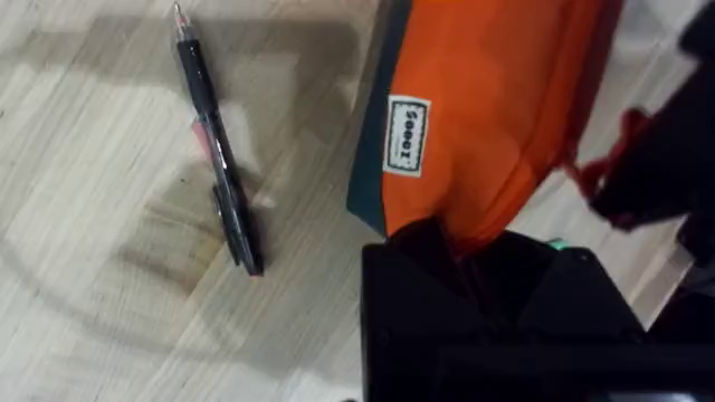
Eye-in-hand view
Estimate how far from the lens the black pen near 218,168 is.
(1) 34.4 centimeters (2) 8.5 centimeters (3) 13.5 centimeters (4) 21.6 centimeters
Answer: 4
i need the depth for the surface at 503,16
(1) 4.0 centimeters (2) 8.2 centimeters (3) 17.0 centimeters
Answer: 3
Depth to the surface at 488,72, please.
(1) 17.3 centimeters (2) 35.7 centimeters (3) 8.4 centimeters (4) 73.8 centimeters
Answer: 1
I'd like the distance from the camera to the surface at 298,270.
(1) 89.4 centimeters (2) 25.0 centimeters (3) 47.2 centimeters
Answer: 2
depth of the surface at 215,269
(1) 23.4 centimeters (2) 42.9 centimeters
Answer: 1
